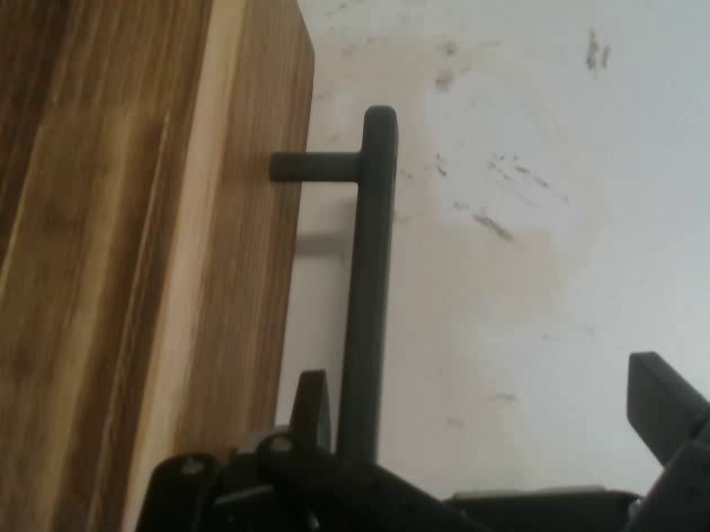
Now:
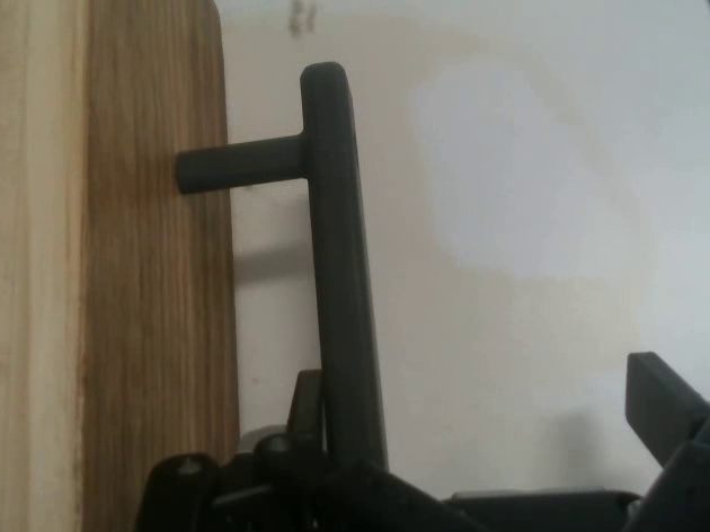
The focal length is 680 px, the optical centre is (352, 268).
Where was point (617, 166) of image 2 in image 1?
out of view
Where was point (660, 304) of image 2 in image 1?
out of view
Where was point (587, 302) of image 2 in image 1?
out of view
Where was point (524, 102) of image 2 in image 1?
out of view
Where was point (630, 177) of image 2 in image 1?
out of view
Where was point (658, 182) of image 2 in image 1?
out of view
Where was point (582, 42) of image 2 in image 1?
out of view
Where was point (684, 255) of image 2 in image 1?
out of view
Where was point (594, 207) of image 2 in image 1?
out of view
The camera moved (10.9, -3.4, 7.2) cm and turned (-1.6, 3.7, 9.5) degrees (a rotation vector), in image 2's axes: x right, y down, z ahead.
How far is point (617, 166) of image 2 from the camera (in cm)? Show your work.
In image 1: out of view, so can't triangulate
Depth by eye ≈ 25.7 cm
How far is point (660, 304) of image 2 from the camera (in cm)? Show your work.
In image 1: out of view, so can't triangulate
Depth by eye ≈ 24.1 cm
